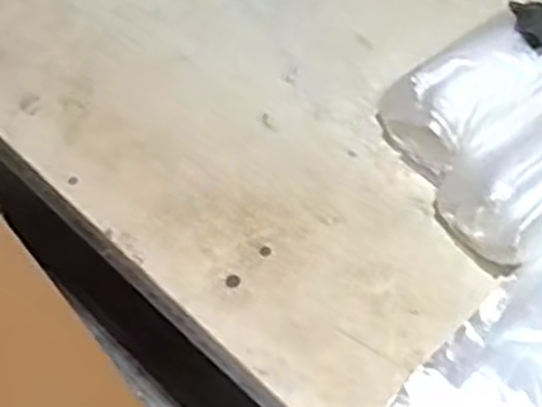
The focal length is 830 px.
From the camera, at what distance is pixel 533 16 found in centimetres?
63.7

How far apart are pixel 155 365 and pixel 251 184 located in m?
0.484

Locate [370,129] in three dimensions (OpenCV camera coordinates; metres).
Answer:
(0.078, -0.058, 0.642)

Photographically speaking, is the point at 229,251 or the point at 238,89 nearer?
the point at 229,251

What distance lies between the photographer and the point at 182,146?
24.91 inches

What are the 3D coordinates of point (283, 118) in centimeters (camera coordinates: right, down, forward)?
(1.1, -6.7, 64.9)

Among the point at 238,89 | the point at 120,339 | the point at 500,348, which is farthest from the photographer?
the point at 120,339

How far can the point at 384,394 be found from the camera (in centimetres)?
52.9

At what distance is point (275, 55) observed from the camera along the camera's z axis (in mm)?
677

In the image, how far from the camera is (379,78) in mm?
671

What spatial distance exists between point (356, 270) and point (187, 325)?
121mm

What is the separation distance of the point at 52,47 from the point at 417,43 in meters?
0.306

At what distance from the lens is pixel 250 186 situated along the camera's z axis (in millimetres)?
616

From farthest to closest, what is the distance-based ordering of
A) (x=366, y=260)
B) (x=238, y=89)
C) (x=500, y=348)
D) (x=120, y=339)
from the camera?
(x=120, y=339)
(x=238, y=89)
(x=366, y=260)
(x=500, y=348)

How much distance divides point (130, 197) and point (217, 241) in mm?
74

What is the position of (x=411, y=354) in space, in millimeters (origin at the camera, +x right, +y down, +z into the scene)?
(91, 97, 545)

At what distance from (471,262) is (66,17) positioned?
39.4cm

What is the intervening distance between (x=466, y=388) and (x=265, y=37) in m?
0.328

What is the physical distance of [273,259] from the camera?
58.4cm

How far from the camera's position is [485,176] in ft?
1.829

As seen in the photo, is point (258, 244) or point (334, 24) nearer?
point (258, 244)

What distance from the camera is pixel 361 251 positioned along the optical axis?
58.7cm
